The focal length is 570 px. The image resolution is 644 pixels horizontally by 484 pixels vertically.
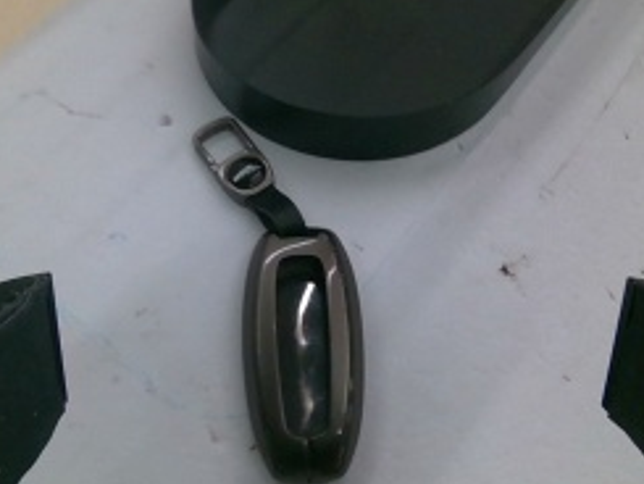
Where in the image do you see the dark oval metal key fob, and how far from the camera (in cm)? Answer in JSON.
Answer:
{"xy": [306, 351], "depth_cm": 19.0}

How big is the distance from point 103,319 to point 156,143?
3.17 inches

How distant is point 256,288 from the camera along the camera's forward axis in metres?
0.198

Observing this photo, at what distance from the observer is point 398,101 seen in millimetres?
257

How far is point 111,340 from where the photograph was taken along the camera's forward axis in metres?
0.204

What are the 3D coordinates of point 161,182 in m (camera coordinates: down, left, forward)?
(-0.025, 0.067, 0.235)

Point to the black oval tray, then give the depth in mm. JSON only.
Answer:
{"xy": [377, 40], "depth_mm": 273}

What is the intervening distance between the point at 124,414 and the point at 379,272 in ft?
0.351

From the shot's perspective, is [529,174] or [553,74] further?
[553,74]

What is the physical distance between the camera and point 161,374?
0.200 meters

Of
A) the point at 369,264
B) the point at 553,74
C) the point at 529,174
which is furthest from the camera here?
the point at 553,74

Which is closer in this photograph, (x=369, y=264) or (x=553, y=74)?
(x=369, y=264)

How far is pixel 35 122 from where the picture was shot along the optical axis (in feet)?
0.805

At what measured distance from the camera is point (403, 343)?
0.210m

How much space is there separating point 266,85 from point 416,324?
4.96 inches

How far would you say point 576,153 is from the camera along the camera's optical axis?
0.249 metres

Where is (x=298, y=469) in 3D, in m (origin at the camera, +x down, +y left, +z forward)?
(0.072, 0.008, 0.177)

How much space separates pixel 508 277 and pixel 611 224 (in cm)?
4.9

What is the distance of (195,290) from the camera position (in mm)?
215
